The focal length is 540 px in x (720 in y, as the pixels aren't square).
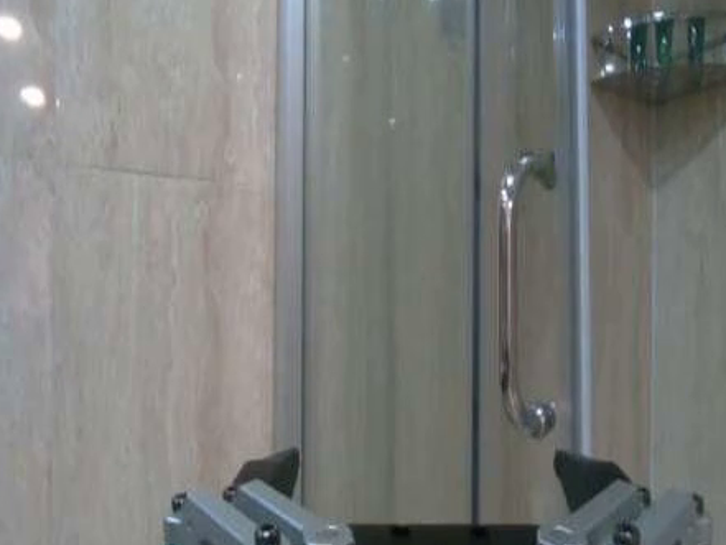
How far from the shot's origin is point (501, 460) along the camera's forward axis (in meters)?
0.397

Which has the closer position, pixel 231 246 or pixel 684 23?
pixel 231 246

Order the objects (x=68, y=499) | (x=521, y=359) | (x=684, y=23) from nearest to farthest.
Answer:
(x=521, y=359), (x=68, y=499), (x=684, y=23)

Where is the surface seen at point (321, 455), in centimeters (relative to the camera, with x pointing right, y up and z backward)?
(-5.1, -17.4, -68.7)

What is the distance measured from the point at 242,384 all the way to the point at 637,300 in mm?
836

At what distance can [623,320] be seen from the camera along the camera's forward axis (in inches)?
42.50

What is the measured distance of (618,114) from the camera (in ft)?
3.516

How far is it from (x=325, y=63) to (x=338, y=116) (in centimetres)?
6.3

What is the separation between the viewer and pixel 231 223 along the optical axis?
0.719 metres

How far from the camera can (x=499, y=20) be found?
0.414 metres

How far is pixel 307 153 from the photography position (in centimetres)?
72.5

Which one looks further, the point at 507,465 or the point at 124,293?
the point at 124,293

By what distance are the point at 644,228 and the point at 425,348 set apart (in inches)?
32.99

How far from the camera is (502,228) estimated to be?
378 millimetres

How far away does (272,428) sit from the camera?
73.6 cm

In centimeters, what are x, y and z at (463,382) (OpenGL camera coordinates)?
(8.2, -6.7, -43.0)

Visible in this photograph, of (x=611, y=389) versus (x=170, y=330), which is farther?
(x=611, y=389)

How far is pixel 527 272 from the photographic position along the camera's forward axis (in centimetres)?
37.2

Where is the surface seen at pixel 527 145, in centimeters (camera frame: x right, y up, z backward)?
(12.4, 7.2, -39.7)

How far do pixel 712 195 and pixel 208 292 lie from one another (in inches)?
37.71

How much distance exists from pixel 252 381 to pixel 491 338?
415 mm

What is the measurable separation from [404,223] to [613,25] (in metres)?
0.777

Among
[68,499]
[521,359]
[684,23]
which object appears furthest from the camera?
[684,23]
